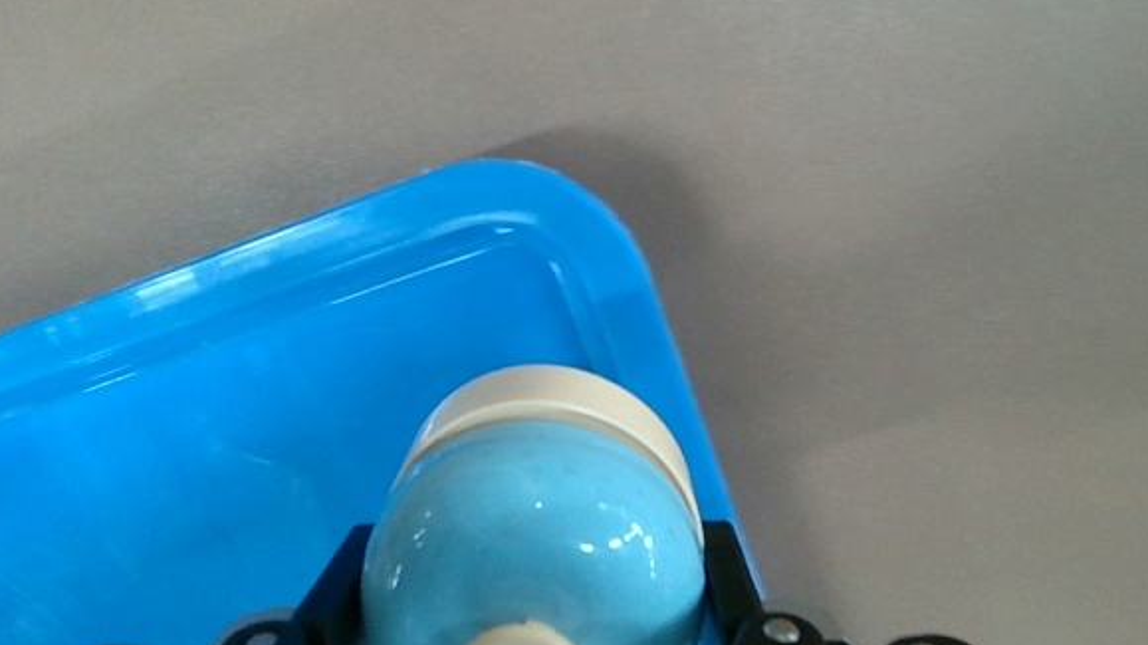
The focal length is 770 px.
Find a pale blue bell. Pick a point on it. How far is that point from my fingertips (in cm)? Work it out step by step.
Where the fingertips would meet: at (540, 554), depth ≈ 16.4 cm
Pale blue bell: at (530, 560), depth ≈ 11.2 cm
Ahead = object depth - fingertip depth = 11.2 - 16.4 = -5.2 cm
Right of the fingertips ≈ 0.2 cm
Down from the fingertips ≈ -1.8 cm
Distance = √(ahead² + right² + down²) = √((-5.2)² + 0.2² + (-1.8)²) = 5.5 cm
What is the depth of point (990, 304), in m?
0.199
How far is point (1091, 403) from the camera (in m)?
0.203
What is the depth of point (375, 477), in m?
0.221
